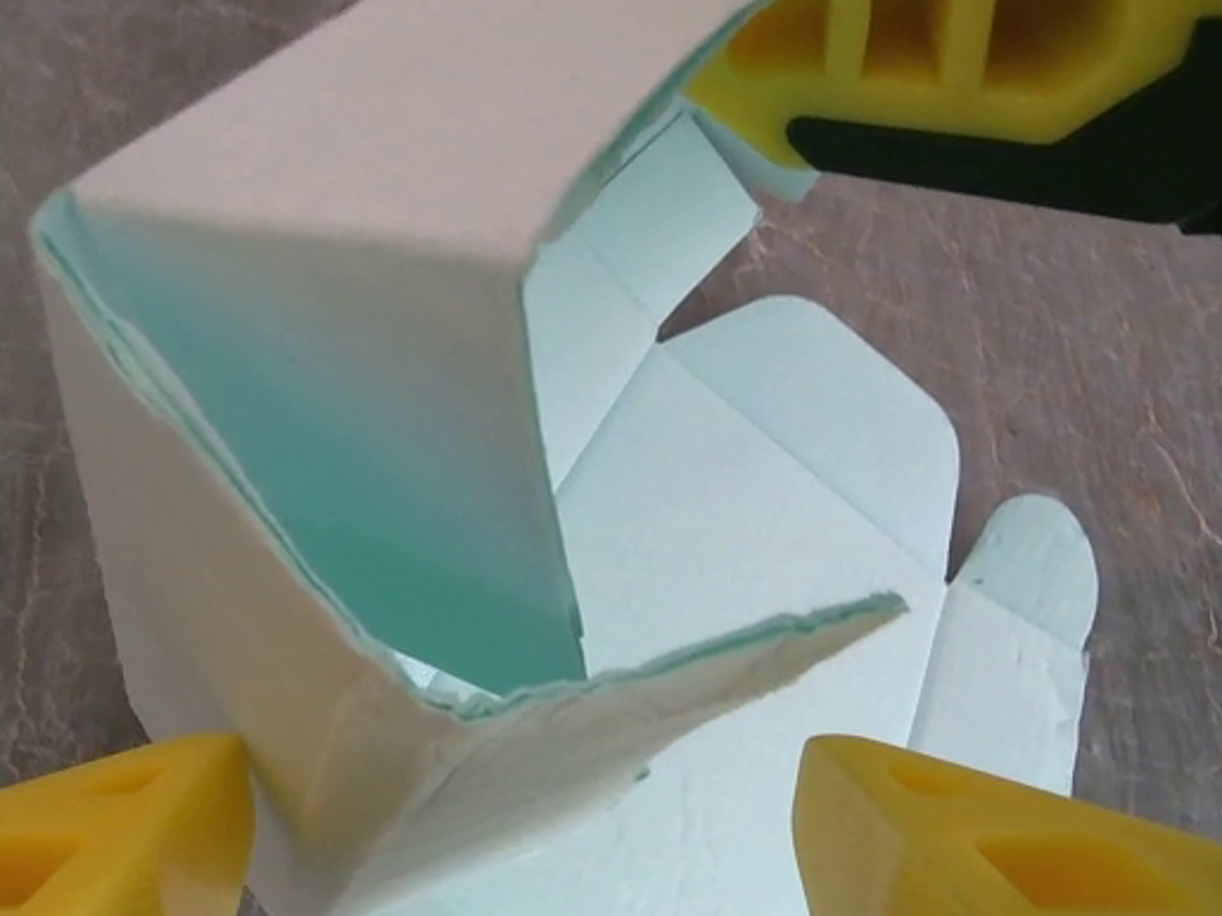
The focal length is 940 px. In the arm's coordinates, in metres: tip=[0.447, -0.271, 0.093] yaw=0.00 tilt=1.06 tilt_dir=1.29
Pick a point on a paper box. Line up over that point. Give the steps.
Paper box: pixel (461, 542)
Spot straight below the gripper: (322, 860)
Gap right in the image ≈ -0.021 m (as if seen from straight overhead; perspective puts the point's pixel right of the landing spot)
Gap up in the image ≈ 0.008 m
Image right, in the arm's axes = (cos(yaw), sin(yaw)) = (cos(0.00), sin(0.00)) = (1.000, 0.000)
Image up, in the arm's axes = (-sin(yaw), cos(yaw)) = (0.000, 1.000)
Move = gap right × image right + gap up × image up = -0.021 × (1.000, 0.000) + 0.008 × (0.000, 1.000) = (-0.021, 0.008) m
Goal = tip + move = (0.447, -0.271) + (-0.021, 0.008) = (0.426, -0.263) m
Distance to move = √((-0.021)² + 0.008²) = 0.022 m
Lined up already (within 0.02 m)? 0.022 ≥ 0.02, so no
